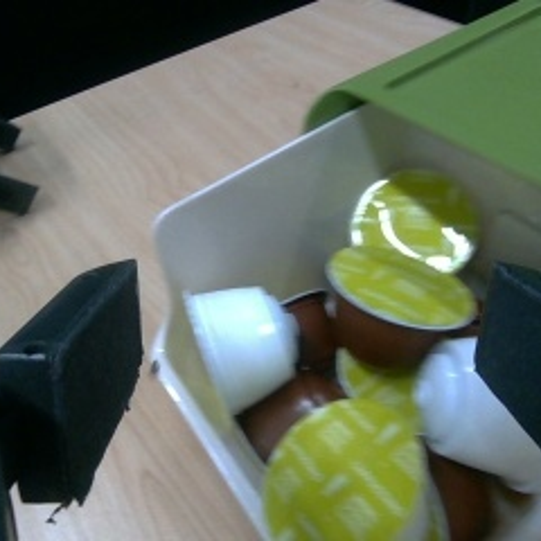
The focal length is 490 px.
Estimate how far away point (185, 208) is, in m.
0.178
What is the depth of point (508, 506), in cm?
16.4
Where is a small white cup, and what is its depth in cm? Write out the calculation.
Location: (474, 433)
Opposite edges: (428, 354), (510, 486)
Apparent size = sqrt((510 - 428)^2 + (486 - 354)^2) = 155 px
Real size ≈ 4.9 cm
Depth = focal length * real size / apparent size = 490 * 4.9 / 155 = 15.5 cm
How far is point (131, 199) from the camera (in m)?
0.359
